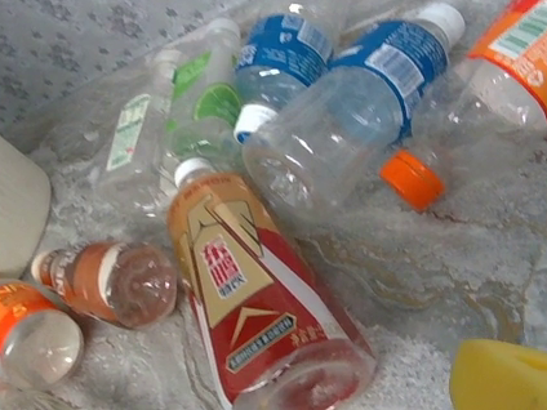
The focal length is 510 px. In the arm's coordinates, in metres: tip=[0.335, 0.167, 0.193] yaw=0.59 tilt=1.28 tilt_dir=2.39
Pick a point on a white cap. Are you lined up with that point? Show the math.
White cap: pixel (439, 13)
Where the gripper would land, going straight down: below the image
Offset right in the image ≈ 0.080 m
Offset up in the image ≈ 0.246 m
Image right, in the arm's axes = (cos(yaw), sin(yaw)) = (cos(0.59), sin(0.59)) = (0.831, 0.556)
Image up, in the arm's axes = (-sin(yaw), cos(yaw)) = (-0.556, 0.831)
Move = offset right × image right + offset up × image up = 0.080 × (0.831, 0.556) + 0.246 × (-0.556, 0.831) = (-0.070, 0.249) m
Goal = tip + move = (0.335, 0.167) + (-0.070, 0.249) = (0.265, 0.416) m
Distance to move = √((-0.070)² + 0.249²) = 0.259 m
Lined up (within 0.02 m)? 0.259 ≥ 0.02, so no
